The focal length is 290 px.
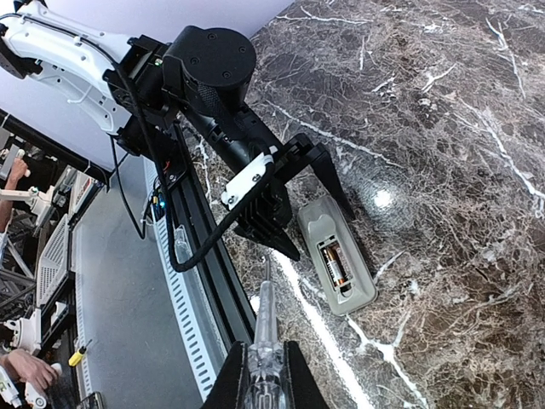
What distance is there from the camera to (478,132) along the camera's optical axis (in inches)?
10.23

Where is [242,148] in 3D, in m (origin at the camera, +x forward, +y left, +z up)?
(0.267, 0.021, 0.053)

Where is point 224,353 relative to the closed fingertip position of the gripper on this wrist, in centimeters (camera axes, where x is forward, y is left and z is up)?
(23.9, 5.1, -13.3)

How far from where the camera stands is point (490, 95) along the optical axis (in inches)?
10.31

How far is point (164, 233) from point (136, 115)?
0.909ft

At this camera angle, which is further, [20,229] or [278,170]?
[20,229]

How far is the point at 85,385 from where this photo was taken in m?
0.48

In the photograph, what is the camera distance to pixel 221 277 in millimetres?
391

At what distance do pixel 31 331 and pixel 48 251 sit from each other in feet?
1.31

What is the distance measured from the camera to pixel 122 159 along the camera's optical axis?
0.77 meters

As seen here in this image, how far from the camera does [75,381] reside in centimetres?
51.6

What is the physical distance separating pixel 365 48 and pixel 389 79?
0.09 metres

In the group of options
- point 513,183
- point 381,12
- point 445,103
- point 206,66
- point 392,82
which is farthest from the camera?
point 381,12

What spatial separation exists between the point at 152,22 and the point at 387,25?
1.662 ft

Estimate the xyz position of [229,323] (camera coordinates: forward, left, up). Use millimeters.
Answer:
(354, 45, -151)

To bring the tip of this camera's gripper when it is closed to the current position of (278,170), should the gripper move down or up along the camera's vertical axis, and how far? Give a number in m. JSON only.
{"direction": "up", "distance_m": 0.083}

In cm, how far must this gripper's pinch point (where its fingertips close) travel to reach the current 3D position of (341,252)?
20.9

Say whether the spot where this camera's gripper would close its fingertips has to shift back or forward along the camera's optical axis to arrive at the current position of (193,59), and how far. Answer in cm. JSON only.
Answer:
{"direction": "forward", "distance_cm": 10.1}

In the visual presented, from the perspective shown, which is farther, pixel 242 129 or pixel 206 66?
pixel 242 129

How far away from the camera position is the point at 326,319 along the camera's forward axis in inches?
11.28

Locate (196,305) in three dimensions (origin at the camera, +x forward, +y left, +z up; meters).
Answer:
(0.391, 0.097, -0.142)

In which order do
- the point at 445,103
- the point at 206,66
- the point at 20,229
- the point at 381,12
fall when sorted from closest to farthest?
the point at 206,66 < the point at 445,103 < the point at 381,12 < the point at 20,229

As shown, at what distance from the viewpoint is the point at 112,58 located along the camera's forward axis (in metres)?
0.24

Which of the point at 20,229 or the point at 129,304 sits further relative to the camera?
the point at 20,229

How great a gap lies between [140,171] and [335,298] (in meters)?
0.57

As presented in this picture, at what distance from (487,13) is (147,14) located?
677 mm

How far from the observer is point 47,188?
1.16 metres
